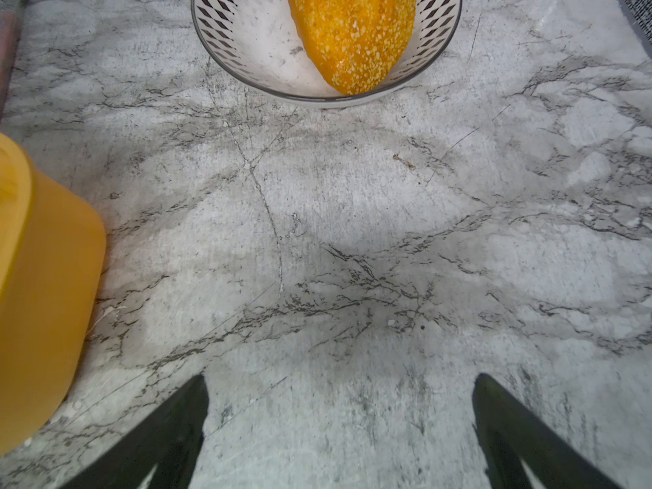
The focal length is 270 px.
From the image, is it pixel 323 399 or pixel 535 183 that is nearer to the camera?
pixel 323 399

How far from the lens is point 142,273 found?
0.638ft

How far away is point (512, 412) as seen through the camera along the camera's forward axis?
2.90 inches

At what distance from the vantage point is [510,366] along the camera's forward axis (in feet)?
0.530

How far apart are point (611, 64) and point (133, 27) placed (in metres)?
0.440

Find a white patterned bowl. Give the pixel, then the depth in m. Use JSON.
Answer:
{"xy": [256, 63], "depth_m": 0.230}

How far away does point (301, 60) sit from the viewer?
233 mm

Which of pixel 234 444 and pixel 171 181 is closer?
pixel 234 444

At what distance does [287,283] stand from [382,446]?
105mm

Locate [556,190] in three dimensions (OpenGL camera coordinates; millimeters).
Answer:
(170, 37, -192)

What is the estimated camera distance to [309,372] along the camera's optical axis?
16.9 centimetres

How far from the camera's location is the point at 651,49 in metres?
0.225

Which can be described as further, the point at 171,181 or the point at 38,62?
the point at 38,62

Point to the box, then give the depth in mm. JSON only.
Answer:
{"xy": [23, 275], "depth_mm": 133}

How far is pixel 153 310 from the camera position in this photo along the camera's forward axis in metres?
0.187

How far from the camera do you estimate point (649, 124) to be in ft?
0.666

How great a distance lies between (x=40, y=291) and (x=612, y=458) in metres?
0.310

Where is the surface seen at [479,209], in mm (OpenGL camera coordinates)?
(112, 24, -192)

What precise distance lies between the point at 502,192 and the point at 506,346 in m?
0.101
